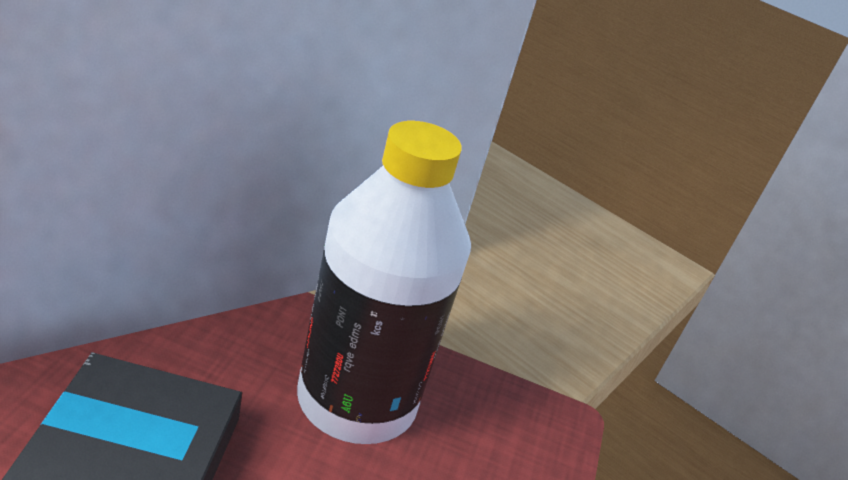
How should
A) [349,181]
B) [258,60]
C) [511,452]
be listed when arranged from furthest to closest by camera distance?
[349,181] → [511,452] → [258,60]

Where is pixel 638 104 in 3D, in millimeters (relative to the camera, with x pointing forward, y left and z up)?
(2696, -734, 464)

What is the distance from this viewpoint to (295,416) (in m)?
0.380

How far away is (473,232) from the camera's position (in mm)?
542

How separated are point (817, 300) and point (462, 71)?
1107 mm

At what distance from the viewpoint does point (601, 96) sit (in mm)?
2678

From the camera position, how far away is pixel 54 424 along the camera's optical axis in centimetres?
32.2

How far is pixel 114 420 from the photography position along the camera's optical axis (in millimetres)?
331

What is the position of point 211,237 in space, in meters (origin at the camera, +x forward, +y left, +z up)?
(0.390, 0.105, 0.001)

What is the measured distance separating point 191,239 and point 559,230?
0.924ft

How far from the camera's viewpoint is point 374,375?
0.349m

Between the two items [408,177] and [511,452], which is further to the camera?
[511,452]

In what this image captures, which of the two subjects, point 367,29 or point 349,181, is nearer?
point 367,29

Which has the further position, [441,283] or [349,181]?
[349,181]

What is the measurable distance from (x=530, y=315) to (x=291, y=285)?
14.7cm

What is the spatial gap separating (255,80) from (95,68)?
6.8cm

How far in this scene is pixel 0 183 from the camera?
31.3 cm

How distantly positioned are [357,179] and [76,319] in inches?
6.08

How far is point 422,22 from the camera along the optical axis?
0.380m

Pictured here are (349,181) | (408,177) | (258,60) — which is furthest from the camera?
(349,181)

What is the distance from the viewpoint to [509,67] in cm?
43.3

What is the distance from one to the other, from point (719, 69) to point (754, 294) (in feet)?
6.794

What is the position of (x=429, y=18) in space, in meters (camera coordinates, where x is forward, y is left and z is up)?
(0.381, -0.003, 0.107)
